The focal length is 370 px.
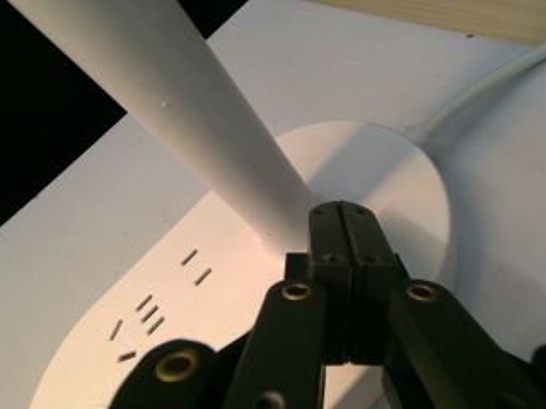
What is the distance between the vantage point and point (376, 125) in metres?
0.141

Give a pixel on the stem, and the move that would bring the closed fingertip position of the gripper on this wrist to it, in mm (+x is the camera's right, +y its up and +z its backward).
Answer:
[186,111], offset (-35, 26, 32)

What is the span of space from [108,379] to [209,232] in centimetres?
6.3

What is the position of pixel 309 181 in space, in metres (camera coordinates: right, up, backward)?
(0.014, 0.009, -0.141)

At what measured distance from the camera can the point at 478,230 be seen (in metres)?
0.130

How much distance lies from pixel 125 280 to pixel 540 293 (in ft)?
0.505

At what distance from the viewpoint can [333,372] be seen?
0.099 m

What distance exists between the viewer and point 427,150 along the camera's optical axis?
6.30 inches

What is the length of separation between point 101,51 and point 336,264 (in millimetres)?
58

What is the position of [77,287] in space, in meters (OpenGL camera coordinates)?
(-0.114, -0.048, -0.225)

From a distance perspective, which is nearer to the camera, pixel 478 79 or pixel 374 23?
pixel 478 79

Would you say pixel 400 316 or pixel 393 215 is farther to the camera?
pixel 393 215

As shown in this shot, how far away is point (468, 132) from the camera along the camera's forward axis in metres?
0.154

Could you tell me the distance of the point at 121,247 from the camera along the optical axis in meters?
0.225

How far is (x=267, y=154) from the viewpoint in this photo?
9.8 cm

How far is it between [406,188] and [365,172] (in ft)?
0.055

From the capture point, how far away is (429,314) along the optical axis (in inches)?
2.32

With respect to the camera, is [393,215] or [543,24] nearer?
[393,215]
